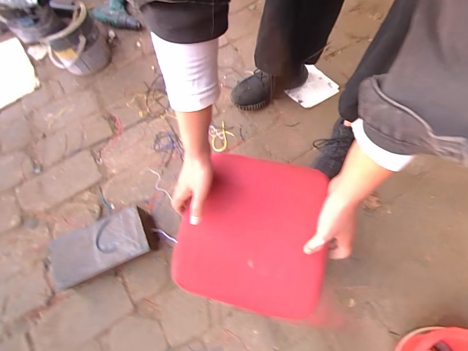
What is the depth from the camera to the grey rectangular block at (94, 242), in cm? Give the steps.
Edge pixels: (50, 270), (152, 224)
Actual size across the view ≈ 26.4 cm
Apparent size = √((152 − 50)² + (270 − 224)²) = 112 px
Focal length ≈ 260 px
Distance from the camera = focal length × actual size ÷ apparent size = 260 × 26.4 ÷ 112 = 61.3 cm
